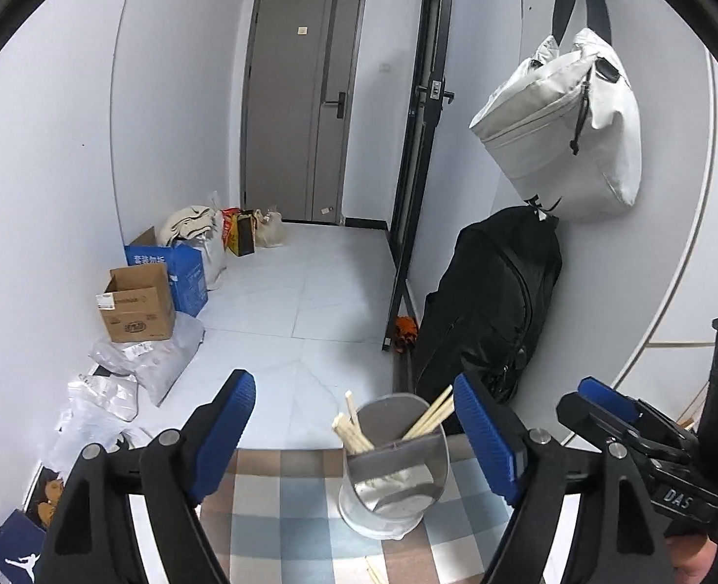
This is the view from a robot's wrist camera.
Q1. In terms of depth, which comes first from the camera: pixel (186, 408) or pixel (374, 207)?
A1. pixel (186, 408)

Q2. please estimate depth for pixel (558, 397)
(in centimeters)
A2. 40.6

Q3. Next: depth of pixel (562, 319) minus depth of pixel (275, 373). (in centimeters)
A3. -64.3

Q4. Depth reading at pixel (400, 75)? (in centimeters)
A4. 183.5

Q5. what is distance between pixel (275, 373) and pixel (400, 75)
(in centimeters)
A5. 217.3

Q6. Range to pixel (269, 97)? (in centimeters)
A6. 190.6

